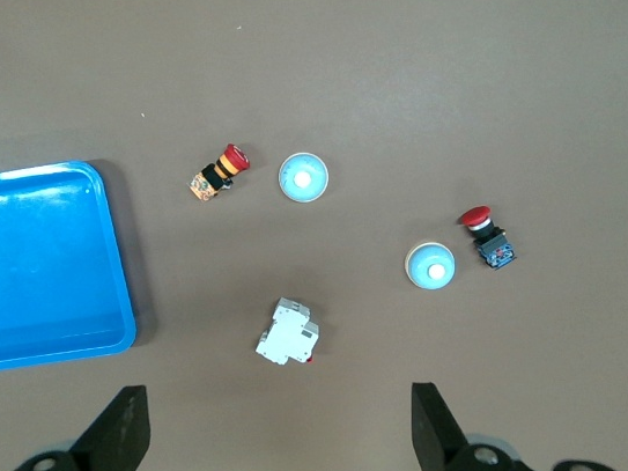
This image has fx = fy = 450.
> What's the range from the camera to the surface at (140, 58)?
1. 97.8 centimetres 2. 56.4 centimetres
2. 56.4 centimetres
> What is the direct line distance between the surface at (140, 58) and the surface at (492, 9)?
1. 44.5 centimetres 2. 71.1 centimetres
1. 44.5 centimetres
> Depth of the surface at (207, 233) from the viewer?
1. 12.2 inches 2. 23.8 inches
2. 23.8 inches
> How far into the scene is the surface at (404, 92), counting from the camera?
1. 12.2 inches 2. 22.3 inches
2. 22.3 inches
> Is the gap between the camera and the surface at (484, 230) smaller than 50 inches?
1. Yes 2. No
1. Yes
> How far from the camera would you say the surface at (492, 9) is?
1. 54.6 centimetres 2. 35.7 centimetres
1. 54.6 centimetres
